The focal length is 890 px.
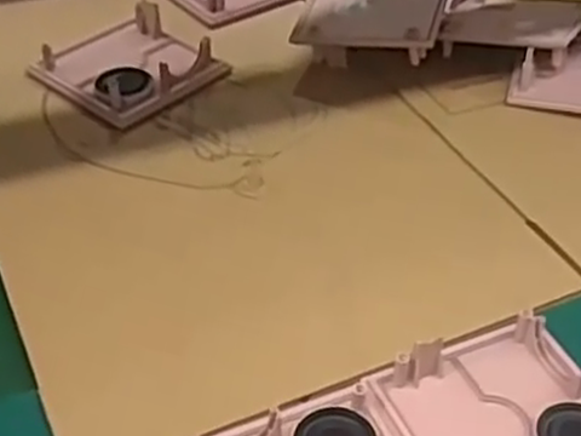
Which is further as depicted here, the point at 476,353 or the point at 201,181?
the point at 201,181

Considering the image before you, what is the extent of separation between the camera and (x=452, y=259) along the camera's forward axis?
53.0cm

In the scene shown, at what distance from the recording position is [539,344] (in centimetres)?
45.8

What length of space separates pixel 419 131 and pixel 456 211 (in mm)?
83

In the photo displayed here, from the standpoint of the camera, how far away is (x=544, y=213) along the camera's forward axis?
54.5cm

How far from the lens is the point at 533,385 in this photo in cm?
44.2

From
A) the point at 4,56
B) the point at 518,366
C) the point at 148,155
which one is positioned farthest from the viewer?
the point at 4,56

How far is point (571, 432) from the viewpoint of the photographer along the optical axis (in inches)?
16.41

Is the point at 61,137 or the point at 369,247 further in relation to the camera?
the point at 61,137

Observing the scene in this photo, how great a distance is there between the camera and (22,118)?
0.631m

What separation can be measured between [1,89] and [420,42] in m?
0.303

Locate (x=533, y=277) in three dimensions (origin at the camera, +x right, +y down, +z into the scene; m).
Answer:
(0.142, 0.035, 0.514)

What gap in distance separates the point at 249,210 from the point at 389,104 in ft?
0.482

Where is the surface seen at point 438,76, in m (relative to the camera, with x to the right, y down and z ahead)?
(0.112, -0.106, 0.668)

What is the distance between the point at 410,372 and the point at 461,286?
0.094 m

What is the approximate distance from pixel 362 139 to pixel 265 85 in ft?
0.323

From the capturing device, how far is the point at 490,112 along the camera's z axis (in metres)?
0.635

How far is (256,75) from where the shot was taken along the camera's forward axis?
67.5cm

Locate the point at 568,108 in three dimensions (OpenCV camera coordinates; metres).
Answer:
(0.201, -0.079, 0.635)

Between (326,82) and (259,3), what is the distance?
127 mm

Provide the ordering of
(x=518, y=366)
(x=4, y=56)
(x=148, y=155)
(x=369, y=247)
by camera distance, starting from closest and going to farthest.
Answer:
(x=518, y=366)
(x=369, y=247)
(x=148, y=155)
(x=4, y=56)

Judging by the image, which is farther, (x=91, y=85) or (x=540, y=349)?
(x=91, y=85)

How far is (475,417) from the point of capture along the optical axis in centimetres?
43.0
